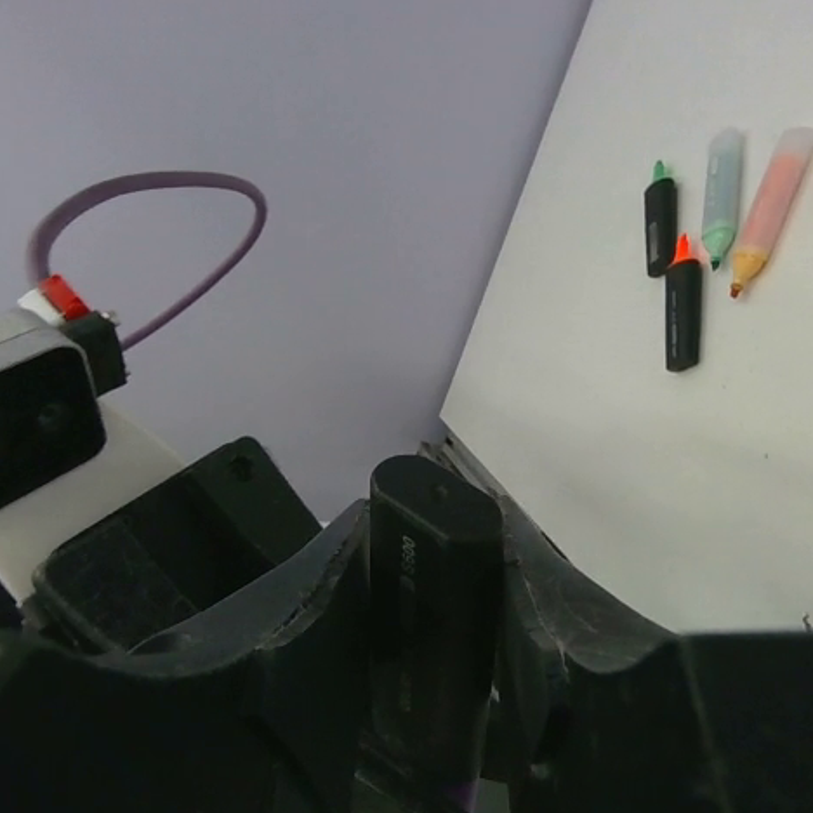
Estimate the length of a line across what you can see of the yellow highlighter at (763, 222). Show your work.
Physical size ≈ 10.3 cm
Edge pixels: (732, 295), (805, 128)
Apparent size = √((805 − 732)² + (295 − 128)²) = 182 px
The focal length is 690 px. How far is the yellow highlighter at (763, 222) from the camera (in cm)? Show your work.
Depth = focal length × physical size ÷ apparent size = 690 × 10.3 ÷ 182 = 39.0 cm
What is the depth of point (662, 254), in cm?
48.7
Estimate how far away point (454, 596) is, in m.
0.112
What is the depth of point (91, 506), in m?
0.199
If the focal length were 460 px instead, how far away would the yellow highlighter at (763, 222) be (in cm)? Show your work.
Depth = focal length × physical size ÷ apparent size = 460 × 10.3 ÷ 182 = 26.0 cm
